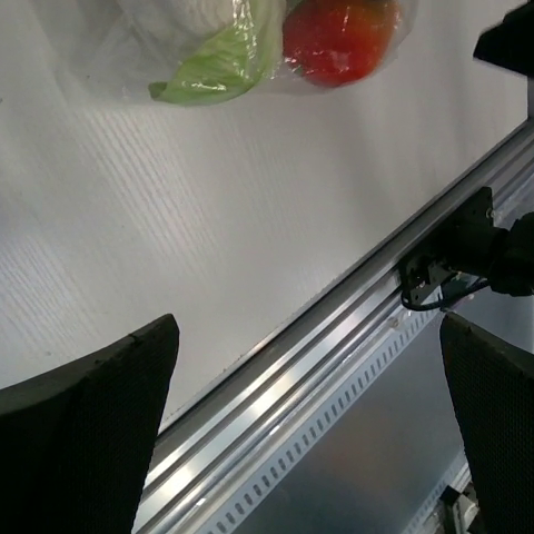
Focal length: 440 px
- I want to know the distance between the gripper fingertips and the food at 337,39. Report lengths in inches. Tell me briefly.
- Roughly 7.5 inches.
